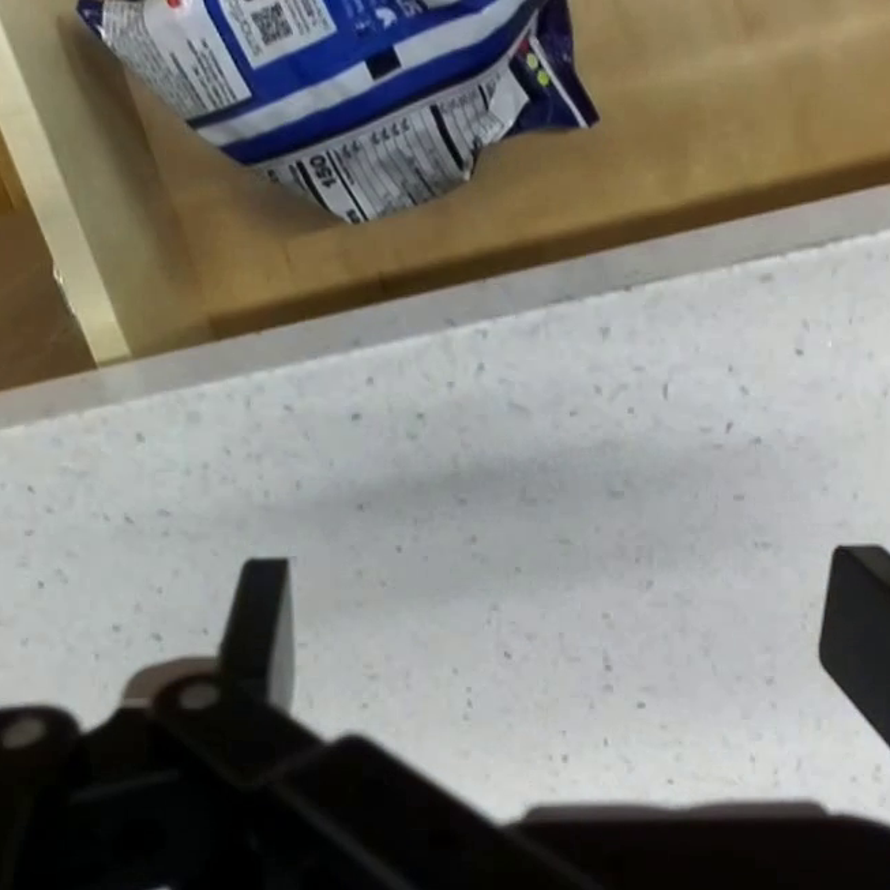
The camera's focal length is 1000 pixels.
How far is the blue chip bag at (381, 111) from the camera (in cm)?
33.7
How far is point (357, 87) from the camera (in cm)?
30.8
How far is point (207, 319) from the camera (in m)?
0.40
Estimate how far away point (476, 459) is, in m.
0.26
